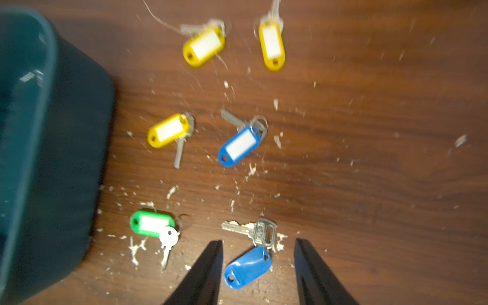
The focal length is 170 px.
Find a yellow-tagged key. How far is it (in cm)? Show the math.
Location: (200, 48)
Edges: (185, 59), (222, 32)
Apparent span = √((222 - 185)² + (59 - 32)²) = 46 px
Physical span ≈ 5.0 cm
Depth = focal length · physical span / apparent span = 170 · 5.0 / 46 = 18.5 cm
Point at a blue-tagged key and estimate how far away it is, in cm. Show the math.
Location: (251, 265)
Edges: (225, 282), (268, 254)
Apparent span = √((268 - 225)² + (282 - 254)²) = 51 px
Physical span ≈ 4.7 cm
Depth = focal length · physical span / apparent span = 170 · 4.7 / 51 = 15.7 cm
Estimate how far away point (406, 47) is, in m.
0.167
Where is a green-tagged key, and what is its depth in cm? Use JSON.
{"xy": [148, 223], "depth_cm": 17.2}
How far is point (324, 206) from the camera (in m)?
0.158
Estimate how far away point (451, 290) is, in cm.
13.7
